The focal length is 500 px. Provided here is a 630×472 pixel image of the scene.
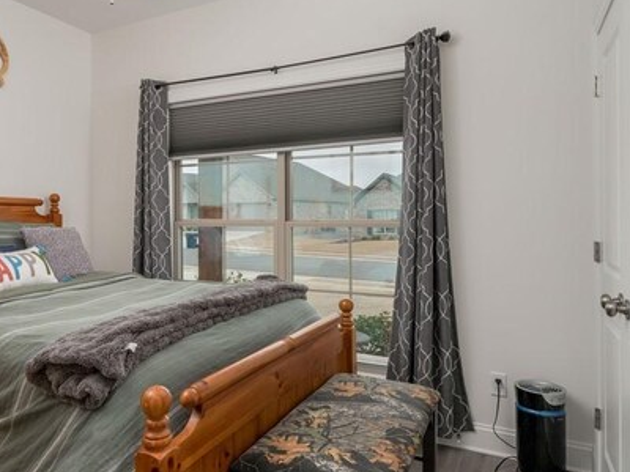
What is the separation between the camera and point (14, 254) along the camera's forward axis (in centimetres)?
253

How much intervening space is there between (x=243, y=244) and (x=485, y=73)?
1829 mm

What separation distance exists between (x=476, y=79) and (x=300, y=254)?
1.46 metres

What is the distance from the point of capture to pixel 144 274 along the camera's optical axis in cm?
338

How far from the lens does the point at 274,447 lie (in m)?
1.49

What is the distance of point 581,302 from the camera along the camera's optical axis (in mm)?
2607

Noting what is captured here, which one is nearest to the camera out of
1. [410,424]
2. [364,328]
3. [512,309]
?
[410,424]

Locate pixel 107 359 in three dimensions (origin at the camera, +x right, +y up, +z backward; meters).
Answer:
(-0.55, -0.33, -1.28)

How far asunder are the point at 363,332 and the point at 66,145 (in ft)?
8.40

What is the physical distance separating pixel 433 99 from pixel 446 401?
1.54 m

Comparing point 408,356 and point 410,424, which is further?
point 408,356

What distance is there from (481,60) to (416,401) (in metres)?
1.79

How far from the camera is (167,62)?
347cm

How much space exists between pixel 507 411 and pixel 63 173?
3266mm

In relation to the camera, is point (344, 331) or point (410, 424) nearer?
point (410, 424)

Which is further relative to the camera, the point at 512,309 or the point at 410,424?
the point at 512,309

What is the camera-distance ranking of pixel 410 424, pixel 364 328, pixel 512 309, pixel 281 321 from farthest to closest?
pixel 364 328 → pixel 512 309 → pixel 281 321 → pixel 410 424

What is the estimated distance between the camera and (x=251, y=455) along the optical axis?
1.46 meters

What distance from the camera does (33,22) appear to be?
3256 mm

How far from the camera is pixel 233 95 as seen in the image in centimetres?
328

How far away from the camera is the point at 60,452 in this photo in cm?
125

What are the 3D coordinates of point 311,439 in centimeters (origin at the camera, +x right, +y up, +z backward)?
(-2, -61, -154)

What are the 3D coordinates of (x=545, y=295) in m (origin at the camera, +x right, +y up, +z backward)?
(1.10, -0.28, -2.66)
